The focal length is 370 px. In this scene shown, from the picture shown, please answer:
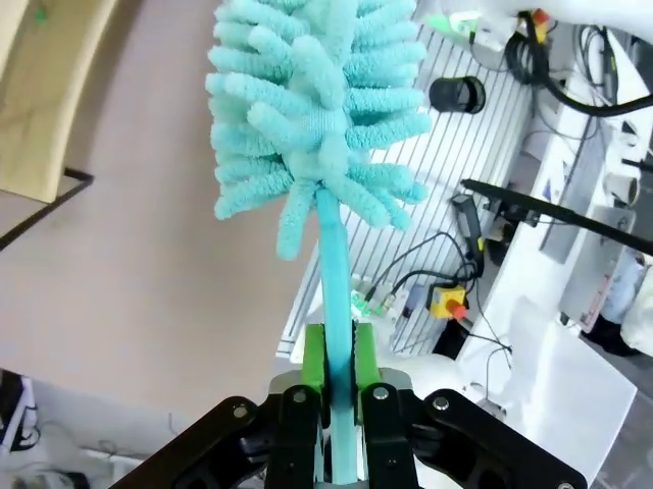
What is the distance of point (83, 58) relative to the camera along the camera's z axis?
0.946 feet

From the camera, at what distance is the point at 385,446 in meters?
0.084

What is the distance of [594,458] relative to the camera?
485mm

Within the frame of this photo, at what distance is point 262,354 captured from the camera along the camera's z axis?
2.183ft

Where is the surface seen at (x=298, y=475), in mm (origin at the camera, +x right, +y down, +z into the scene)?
(-7, 53, 75)

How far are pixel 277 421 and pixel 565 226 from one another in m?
0.979

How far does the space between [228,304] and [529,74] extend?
0.909 meters

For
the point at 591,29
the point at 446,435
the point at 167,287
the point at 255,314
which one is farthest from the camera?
the point at 591,29

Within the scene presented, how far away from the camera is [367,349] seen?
127 millimetres

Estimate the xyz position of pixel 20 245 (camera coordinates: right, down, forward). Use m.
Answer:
(-0.498, -0.008, 0.451)

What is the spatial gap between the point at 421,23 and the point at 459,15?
0.090 m

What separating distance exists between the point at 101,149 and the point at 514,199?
685mm

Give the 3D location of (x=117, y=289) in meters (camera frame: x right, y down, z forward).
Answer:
(-0.345, 0.065, 0.537)

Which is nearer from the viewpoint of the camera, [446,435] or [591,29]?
[446,435]

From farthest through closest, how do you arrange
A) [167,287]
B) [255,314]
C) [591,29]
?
[591,29]
[255,314]
[167,287]

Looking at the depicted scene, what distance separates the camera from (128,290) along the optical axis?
544 millimetres

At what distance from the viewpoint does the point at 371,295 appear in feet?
2.672

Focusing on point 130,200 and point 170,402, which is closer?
point 130,200

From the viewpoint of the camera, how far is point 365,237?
0.804 meters

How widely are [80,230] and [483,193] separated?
2.364ft

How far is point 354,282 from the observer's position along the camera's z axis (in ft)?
2.692

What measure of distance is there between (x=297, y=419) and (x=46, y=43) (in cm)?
43.1

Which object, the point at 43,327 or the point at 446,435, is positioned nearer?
the point at 446,435
